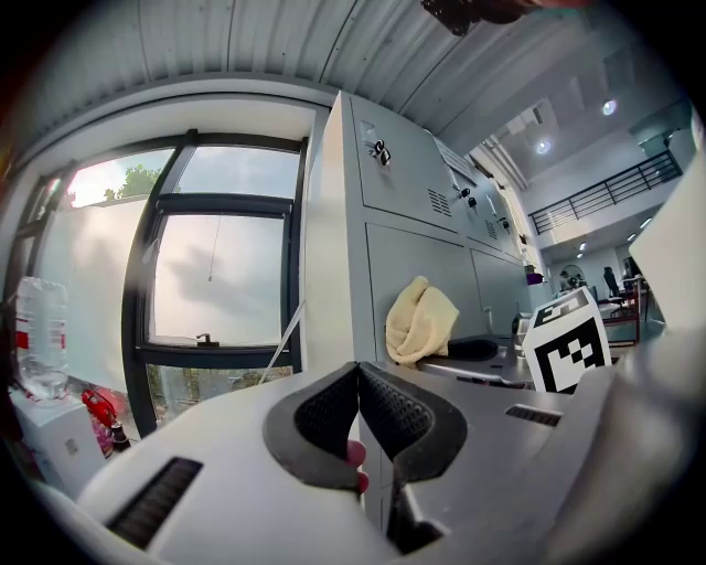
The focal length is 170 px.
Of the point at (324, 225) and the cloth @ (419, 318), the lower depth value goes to the cloth @ (419, 318).
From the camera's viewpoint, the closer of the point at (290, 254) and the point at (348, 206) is the point at (348, 206).
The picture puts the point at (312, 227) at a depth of 47.4 centimeters.
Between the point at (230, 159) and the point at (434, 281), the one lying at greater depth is the point at (230, 159).
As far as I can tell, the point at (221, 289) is 69.2 centimeters from the camera.
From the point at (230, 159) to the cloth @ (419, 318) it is 144.8 centimeters.
